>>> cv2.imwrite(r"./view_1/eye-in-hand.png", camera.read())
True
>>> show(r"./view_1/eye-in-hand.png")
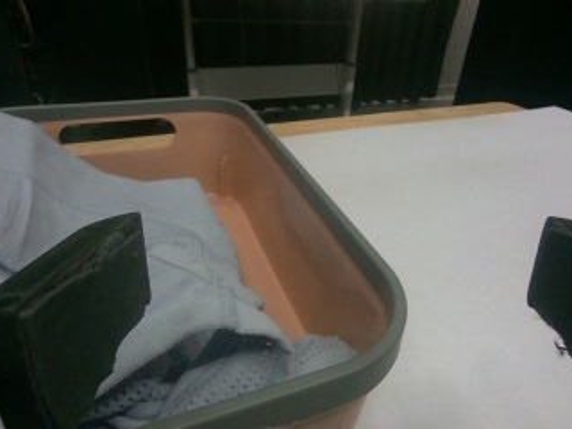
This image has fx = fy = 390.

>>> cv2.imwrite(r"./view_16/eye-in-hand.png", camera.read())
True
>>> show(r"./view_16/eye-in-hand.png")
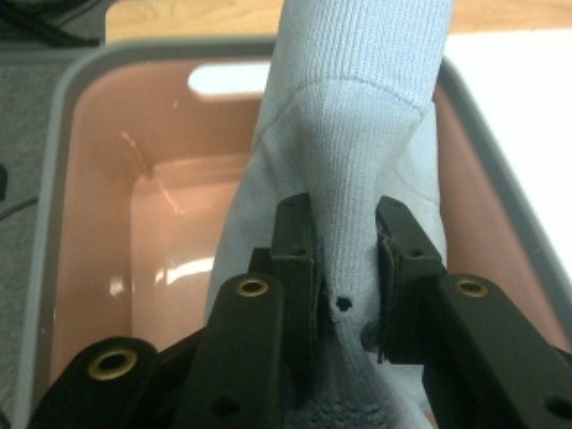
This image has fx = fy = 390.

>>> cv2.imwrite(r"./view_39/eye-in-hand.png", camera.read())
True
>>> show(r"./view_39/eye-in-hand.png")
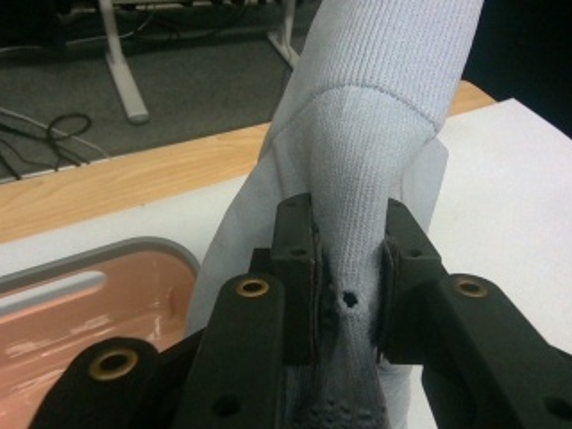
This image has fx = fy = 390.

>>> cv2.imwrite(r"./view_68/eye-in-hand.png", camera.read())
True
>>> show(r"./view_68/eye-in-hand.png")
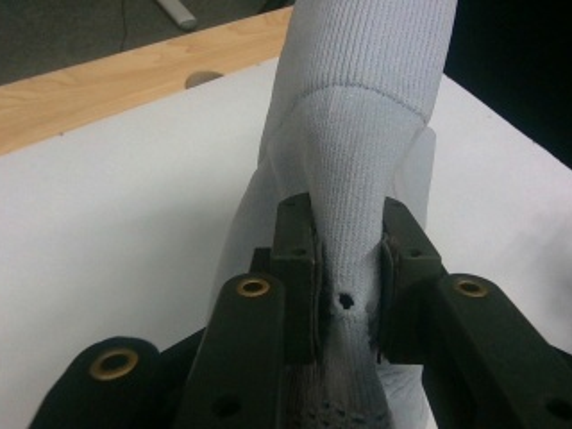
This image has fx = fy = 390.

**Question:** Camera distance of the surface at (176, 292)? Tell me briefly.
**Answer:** Somewhere near 25.9 cm.

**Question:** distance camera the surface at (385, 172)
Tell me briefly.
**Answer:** Close to 9.7 cm.

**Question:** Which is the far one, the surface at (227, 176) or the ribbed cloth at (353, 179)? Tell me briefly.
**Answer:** The surface at (227, 176) lies farther out.

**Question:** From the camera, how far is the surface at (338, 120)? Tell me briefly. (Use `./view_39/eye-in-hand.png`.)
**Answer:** Maybe 9.8 cm.

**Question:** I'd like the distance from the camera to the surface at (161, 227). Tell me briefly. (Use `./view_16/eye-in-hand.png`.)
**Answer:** About 23.8 cm.

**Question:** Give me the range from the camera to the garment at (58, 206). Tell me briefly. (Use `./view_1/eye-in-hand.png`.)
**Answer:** Around 22.2 cm.

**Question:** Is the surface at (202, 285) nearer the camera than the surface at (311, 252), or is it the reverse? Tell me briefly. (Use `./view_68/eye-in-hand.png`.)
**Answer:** The surface at (311, 252) sits closer.

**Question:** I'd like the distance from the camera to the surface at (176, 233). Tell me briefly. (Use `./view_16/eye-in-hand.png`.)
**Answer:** Close to 23.8 cm.

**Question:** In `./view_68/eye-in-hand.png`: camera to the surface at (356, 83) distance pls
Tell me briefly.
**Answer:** Around 10.2 cm.

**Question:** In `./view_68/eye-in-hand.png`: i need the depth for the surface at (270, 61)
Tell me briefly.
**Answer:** I'd estimate 41.5 cm.

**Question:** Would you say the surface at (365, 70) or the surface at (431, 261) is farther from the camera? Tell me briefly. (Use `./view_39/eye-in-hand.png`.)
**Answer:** It's the surface at (365, 70).

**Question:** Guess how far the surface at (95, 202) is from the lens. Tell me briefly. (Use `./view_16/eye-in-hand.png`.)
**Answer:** Around 18.8 cm.

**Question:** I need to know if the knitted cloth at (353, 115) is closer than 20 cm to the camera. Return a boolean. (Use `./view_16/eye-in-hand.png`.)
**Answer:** true

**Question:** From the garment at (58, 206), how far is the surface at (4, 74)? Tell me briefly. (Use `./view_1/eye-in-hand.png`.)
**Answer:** Straight line: 107.3 cm.

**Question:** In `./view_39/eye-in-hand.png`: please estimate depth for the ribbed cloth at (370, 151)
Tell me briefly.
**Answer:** Approximately 9.5 cm.

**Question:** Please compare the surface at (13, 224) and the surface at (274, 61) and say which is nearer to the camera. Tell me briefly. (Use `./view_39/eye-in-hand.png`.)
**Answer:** That's the surface at (13, 224).

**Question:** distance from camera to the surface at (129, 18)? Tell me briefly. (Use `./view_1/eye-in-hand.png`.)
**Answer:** 159.4 cm or so.

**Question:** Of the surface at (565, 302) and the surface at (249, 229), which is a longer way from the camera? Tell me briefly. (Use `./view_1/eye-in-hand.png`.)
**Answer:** That would be the surface at (249, 229).

